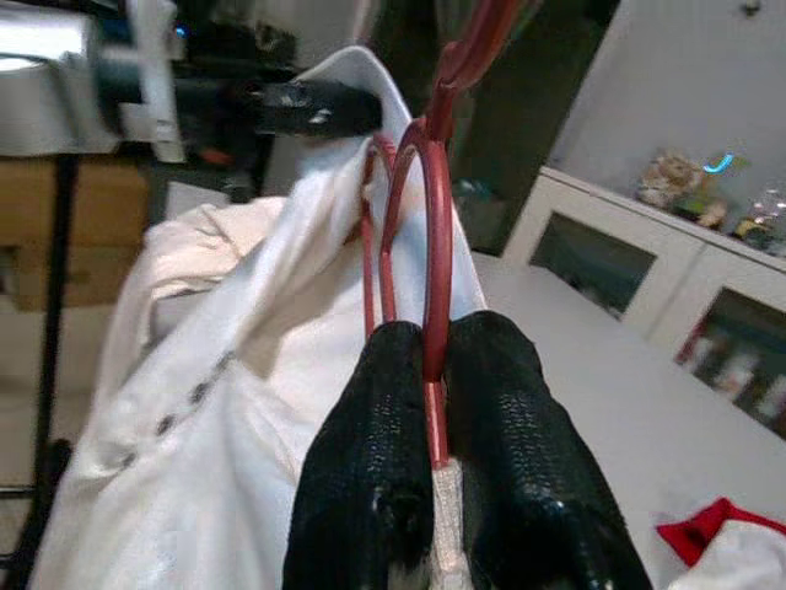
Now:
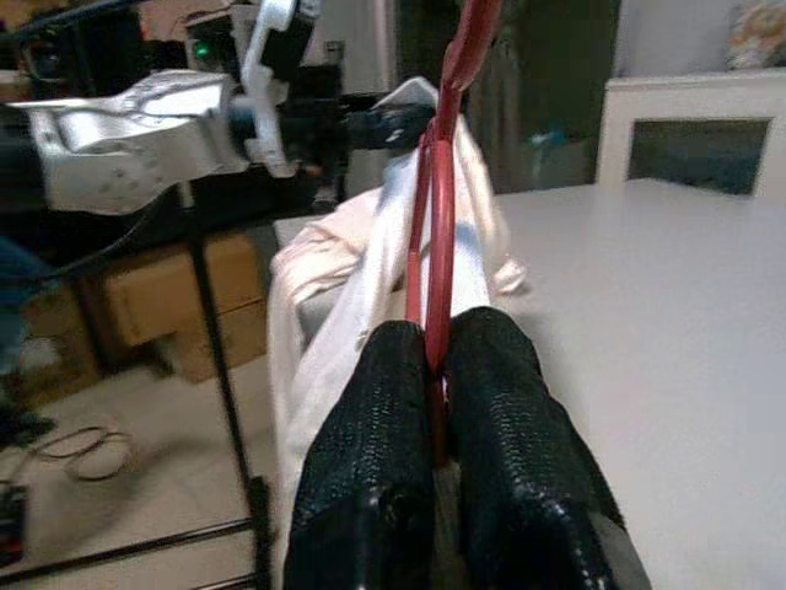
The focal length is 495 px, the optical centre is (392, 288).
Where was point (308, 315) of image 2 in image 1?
[162, 317]
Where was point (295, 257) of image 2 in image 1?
[174, 241]
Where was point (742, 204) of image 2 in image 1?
[613, 323]
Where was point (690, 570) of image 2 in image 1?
out of view
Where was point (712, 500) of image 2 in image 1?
out of view
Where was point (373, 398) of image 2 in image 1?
on the gripper
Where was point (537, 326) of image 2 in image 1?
hidden
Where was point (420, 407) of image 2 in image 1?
on the gripper
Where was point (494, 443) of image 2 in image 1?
on the gripper
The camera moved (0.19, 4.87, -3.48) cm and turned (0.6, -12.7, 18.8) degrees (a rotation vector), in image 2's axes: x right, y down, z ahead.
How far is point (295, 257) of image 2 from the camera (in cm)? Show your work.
Same point in image 1: (174, 241)
Lens distortion: small
Without the rotation = (174, 241) rotated by (-0.6, 12.7, -18.8) degrees = (291, 300)
Disparity in y = 300 - 257 = 43 px
Pixels from centre = 300 - 288 = 12 px
Depth = (focal length * move down - pixels from centre * move ahead) / disparity = (495 * 4.87 - 12 * (-3.48)) / 43 = (2410.65 - (-41.76)) / 43 = 2452.41 / 43 = 57.0 cm
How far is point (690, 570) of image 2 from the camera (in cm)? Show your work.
Same point in image 1: out of view, so can't triangulate
Depth by eye: about 20.4 cm
